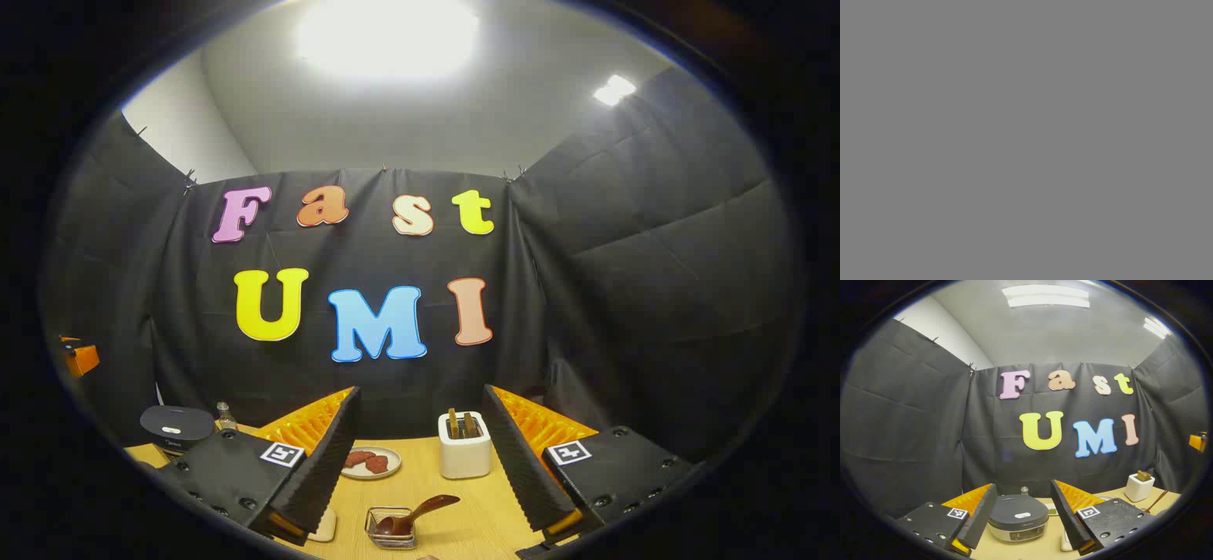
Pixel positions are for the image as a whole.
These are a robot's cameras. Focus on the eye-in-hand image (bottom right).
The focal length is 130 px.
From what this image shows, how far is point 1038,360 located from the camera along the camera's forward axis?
292.0 centimetres

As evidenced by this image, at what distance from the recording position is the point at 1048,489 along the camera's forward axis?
801 millimetres

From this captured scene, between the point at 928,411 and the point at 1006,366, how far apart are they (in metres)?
0.986

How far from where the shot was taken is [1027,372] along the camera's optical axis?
118.5 centimetres

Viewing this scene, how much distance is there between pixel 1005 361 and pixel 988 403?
258.0 centimetres

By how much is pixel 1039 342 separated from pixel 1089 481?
2.909m

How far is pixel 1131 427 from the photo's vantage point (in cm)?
85.9

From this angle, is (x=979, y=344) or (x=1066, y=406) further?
(x=979, y=344)

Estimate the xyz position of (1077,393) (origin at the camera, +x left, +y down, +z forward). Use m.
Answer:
(-0.464, -0.274, 1.054)

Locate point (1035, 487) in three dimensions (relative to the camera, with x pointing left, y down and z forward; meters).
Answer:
(-0.072, 0.589, 0.818)

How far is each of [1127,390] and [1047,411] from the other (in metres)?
1.001

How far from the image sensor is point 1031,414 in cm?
101.2

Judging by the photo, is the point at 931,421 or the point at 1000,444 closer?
the point at 931,421

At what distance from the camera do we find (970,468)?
2.963ft

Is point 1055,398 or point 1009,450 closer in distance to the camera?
point 1009,450

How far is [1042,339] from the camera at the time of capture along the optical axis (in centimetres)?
213.7

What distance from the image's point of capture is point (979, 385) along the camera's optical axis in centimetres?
118.2
